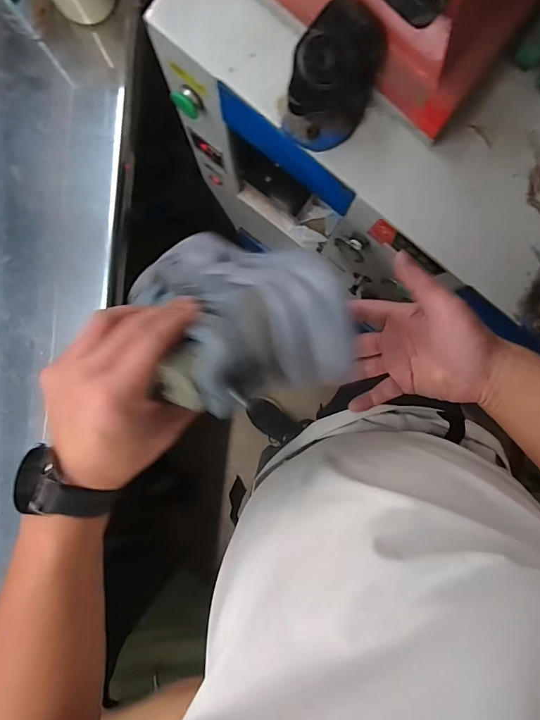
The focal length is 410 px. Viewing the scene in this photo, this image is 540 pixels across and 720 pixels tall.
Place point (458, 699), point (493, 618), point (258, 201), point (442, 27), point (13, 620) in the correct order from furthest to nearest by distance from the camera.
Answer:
1. point (258, 201)
2. point (442, 27)
3. point (13, 620)
4. point (493, 618)
5. point (458, 699)

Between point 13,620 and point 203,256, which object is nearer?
point 13,620

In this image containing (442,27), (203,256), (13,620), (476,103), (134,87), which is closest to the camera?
(13,620)

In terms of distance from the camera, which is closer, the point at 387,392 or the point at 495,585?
the point at 495,585

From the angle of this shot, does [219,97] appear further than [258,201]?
No

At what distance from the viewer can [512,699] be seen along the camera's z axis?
152 millimetres

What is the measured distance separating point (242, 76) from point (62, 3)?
331mm

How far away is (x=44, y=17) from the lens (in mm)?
649

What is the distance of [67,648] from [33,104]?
71.4 centimetres

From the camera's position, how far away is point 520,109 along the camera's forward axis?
0.51m

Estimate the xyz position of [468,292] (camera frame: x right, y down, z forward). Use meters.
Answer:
(0.265, -0.088, 0.526)

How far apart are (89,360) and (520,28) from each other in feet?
1.95

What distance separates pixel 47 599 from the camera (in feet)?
0.93

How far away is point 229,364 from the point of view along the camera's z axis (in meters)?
0.26

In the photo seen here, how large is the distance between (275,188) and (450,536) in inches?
29.11

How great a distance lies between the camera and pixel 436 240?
542 mm

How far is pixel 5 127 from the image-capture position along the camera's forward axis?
0.67m

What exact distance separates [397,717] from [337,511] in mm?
122

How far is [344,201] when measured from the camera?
54.4 centimetres

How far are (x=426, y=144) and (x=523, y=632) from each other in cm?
51.7

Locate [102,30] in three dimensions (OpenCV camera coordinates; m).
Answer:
(-0.249, -0.497, 0.687)

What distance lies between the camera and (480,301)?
1.739ft

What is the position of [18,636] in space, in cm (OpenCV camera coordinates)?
(-17.2, 19.3, 28.5)
